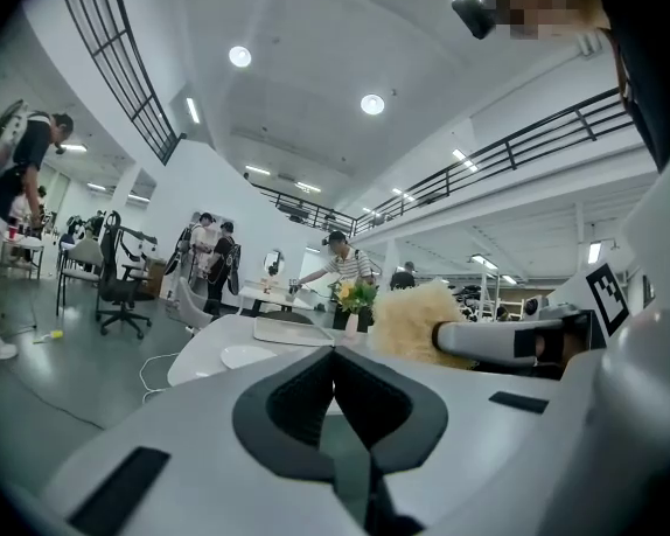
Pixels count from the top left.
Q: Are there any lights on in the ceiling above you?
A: Yes, several are on.
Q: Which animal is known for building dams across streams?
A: The beaver
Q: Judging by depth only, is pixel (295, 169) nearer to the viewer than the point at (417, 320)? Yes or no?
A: No
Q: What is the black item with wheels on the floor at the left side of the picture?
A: It is an office chair.
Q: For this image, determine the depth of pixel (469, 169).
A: 2.44 metres
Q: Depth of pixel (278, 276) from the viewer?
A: 3.66 metres
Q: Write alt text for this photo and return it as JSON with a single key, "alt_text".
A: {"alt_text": "Wide-angle view past a dark robot gripper over a white table, with several people working in a large, bright indoor space with an upper railing."}
